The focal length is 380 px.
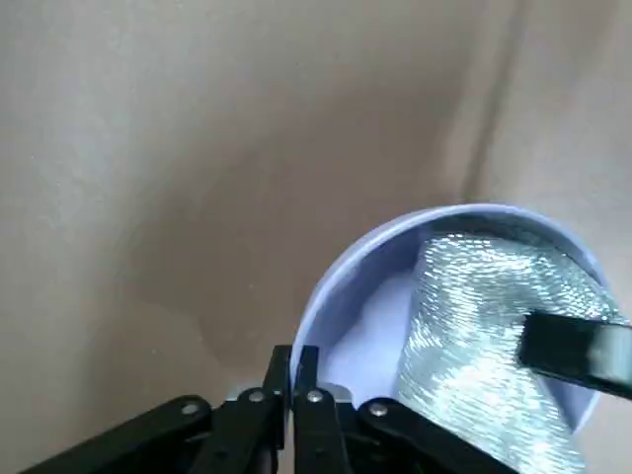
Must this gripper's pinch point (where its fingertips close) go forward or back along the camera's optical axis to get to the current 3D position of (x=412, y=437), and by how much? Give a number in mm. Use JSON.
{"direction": "back", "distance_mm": 66}

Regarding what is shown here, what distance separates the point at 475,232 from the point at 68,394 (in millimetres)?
210

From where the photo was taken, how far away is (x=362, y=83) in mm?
169

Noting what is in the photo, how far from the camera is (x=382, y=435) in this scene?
95mm

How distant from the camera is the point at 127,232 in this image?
0.18 m

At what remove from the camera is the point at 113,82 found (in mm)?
159

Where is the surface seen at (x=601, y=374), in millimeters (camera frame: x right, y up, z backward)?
(99, -46, -132)

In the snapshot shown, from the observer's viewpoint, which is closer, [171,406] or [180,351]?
[171,406]

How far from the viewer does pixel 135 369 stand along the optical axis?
0.19 meters

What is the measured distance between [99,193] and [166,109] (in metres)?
0.05

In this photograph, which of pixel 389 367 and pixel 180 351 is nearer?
pixel 389 367

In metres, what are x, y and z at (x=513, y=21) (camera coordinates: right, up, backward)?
(0.087, 0.098, -0.169)

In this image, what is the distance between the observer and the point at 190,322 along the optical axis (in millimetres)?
190

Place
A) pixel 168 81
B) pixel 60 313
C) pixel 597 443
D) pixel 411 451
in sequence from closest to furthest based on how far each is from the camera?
pixel 411 451
pixel 168 81
pixel 60 313
pixel 597 443

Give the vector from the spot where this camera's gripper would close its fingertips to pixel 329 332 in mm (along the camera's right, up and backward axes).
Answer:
(13, 14, -1)

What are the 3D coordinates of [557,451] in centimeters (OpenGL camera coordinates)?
(9.6, -8.3, -15.1)

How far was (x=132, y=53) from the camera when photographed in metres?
0.16

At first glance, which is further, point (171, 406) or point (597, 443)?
point (597, 443)

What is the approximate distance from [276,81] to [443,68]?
0.07 meters

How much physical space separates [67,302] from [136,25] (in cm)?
12.9

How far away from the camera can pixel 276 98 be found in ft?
0.55

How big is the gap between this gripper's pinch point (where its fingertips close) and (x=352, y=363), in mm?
25

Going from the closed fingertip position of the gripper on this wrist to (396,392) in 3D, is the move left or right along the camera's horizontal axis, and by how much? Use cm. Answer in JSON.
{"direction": "right", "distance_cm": 4.4}

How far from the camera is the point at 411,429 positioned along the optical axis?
0.306 feet

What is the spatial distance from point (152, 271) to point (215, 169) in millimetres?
57

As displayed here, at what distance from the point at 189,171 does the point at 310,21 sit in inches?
3.27

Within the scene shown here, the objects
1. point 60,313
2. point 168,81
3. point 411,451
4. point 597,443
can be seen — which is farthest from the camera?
point 597,443
